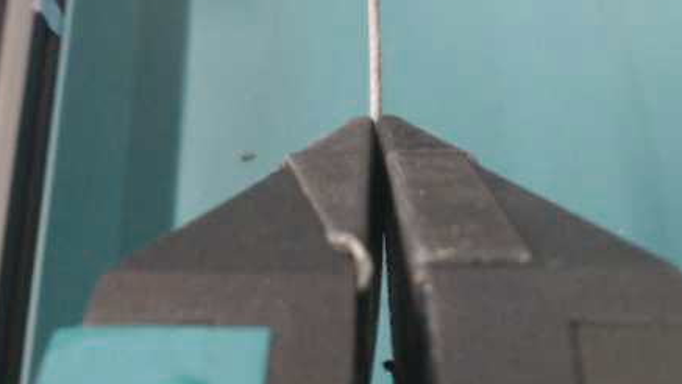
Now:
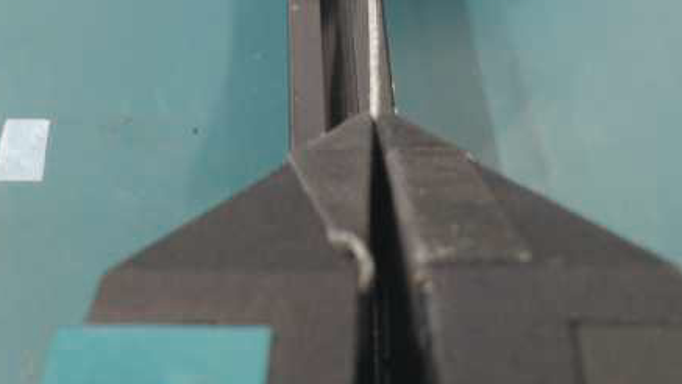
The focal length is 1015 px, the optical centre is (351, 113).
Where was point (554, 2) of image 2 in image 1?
out of view
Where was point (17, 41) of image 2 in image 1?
out of view
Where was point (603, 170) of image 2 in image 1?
out of view
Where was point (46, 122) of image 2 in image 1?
out of view
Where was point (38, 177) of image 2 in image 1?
out of view
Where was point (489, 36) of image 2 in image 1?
out of view
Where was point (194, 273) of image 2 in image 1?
on the gripper
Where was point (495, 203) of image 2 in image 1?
on the gripper
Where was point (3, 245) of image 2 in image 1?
out of view
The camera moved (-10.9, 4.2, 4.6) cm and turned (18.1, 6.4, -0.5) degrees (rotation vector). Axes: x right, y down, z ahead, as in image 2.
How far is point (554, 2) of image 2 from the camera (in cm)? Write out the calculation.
Match in image 1: out of view, so can't triangulate
Depth: about 26.1 cm
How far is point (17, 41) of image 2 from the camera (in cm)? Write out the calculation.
Match in image 1: out of view, so can't triangulate
Depth: about 24.4 cm
